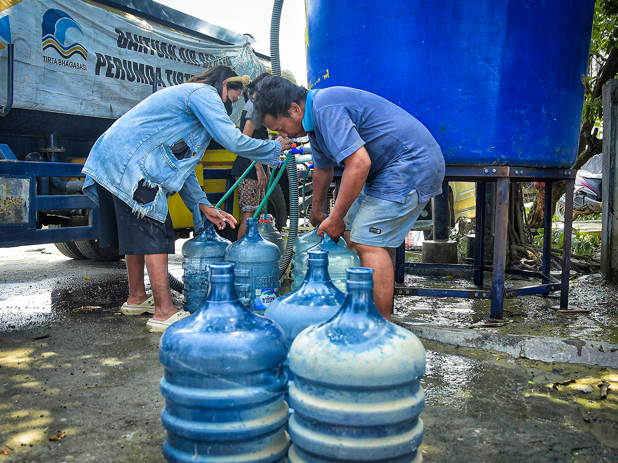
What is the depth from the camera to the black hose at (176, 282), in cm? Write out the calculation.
Edges: (168, 276), (183, 288)
True size parallel to the image plane ≈ 15.4 cm
Size in the image = √((183 - 168)² + (288 - 276)²) = 19 px
Focal length ≈ 520 px
Depth = focal length · true size / size in the image = 520 · 15.4 / 19 = 421.5 cm
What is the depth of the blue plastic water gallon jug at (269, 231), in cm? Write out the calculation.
Edges: (263, 213), (281, 255)
True size parallel to the image plane ≈ 41.4 cm
Size in the image = √((281 - 263)² + (255 - 213)²) = 46 px
Depth = focal length · true size / size in the image = 520 · 41.4 / 46 = 468.0 cm
